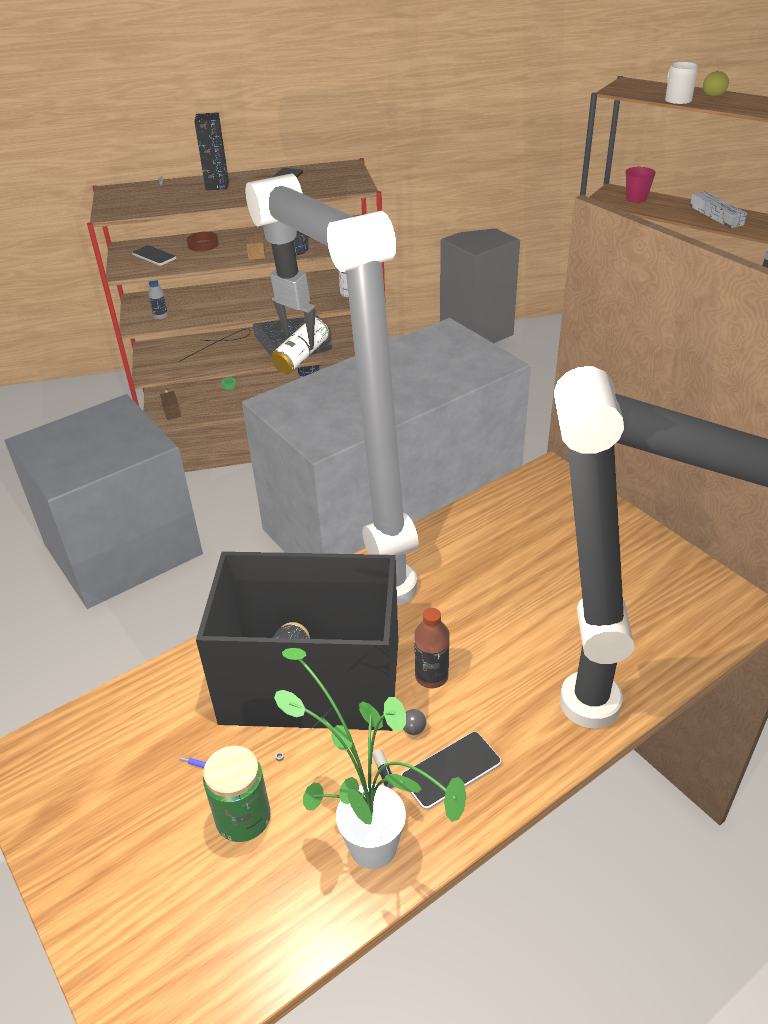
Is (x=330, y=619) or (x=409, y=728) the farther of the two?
(x=330, y=619)

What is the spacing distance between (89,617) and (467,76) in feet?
7.812

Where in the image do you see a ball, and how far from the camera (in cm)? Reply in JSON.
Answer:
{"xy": [414, 722], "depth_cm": 146.3}

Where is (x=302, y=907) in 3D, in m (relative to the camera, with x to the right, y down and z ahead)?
(-0.117, 0.569, 1.274)

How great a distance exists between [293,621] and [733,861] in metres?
1.244

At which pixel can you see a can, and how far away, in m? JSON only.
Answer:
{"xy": [298, 347], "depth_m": 1.754}

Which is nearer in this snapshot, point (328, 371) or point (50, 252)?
point (328, 371)

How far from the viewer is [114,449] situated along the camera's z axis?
103.74 inches

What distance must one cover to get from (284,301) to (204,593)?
4.364 ft

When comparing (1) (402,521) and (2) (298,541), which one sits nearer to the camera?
(1) (402,521)

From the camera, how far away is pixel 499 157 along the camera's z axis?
3542 mm

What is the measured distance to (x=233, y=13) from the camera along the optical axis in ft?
9.971

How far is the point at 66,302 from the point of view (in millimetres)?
3577

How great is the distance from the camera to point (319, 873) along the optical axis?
1312 mm

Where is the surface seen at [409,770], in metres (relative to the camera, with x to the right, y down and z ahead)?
(0.041, 0.417, 1.429)

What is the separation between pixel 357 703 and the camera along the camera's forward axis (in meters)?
1.454

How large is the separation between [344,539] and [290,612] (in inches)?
41.83

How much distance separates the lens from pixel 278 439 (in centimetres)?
254.9

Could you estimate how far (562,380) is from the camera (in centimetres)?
114.2
